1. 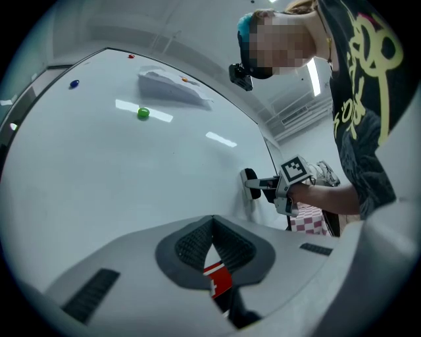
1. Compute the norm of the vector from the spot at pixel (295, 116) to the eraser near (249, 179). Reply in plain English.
The eraser near (249, 179) lies at a distance from the spot at pixel (295, 116) of about 389.6 cm.
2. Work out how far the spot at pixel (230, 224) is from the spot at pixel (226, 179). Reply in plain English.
The straight-line distance between the spot at pixel (230, 224) and the spot at pixel (226, 179) is 20.2 cm.
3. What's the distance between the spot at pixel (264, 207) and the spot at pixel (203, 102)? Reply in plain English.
The distance from the spot at pixel (264, 207) to the spot at pixel (203, 102) is 50.2 cm.
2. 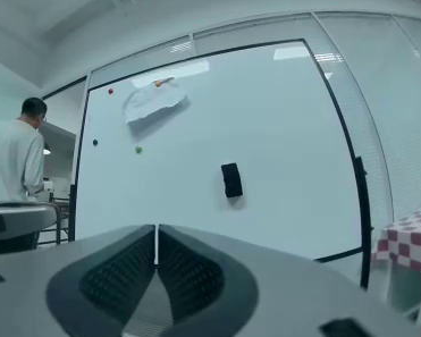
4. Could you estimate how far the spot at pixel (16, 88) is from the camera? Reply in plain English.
The camera sees the spot at pixel (16, 88) at a depth of 99.8 cm.
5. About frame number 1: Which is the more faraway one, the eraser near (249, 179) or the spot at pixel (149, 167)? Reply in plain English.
Of the eraser near (249, 179) and the spot at pixel (149, 167), the camera is farther from the eraser near (249, 179).
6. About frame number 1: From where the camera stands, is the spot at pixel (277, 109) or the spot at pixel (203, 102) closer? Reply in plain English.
Checking the spot at pixel (277, 109) against the spot at pixel (203, 102), the one with less depth is the spot at pixel (203, 102).
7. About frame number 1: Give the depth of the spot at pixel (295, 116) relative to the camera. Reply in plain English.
Along the camera's viewing axis, the spot at pixel (295, 116) is 254.2 cm out.
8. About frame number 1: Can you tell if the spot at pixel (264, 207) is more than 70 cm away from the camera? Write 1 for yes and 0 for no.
0
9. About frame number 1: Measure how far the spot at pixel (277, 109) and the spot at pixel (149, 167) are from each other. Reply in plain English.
From the spot at pixel (277, 109) to the spot at pixel (149, 167) it is 392.9 cm.
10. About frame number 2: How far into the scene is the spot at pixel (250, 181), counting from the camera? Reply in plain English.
The camera is separated from the spot at pixel (250, 181) by 57.7 cm.
